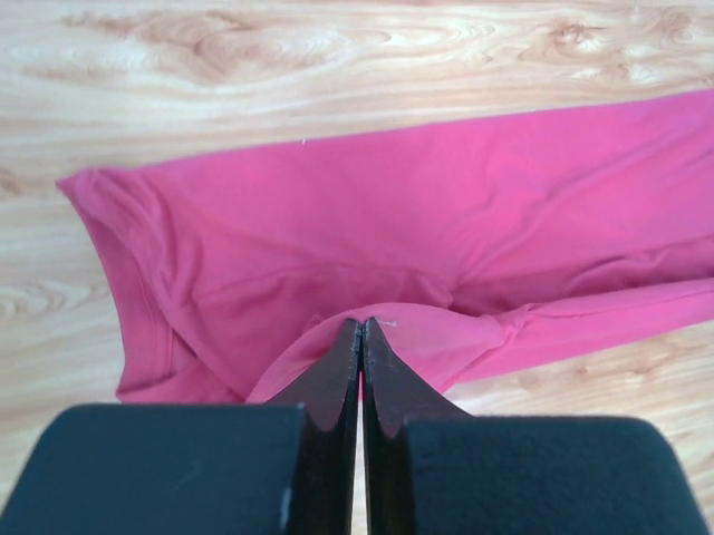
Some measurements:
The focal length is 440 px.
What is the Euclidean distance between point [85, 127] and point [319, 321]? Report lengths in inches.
8.3 in
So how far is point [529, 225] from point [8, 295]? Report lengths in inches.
14.9 in
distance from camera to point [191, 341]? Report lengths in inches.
11.2 in
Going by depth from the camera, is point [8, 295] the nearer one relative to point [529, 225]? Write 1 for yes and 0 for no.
1
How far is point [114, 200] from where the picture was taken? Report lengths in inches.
10.9 in
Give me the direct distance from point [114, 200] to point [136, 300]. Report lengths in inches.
2.6 in
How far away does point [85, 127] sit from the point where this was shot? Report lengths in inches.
11.7 in
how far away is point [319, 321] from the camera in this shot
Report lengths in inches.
12.3 in
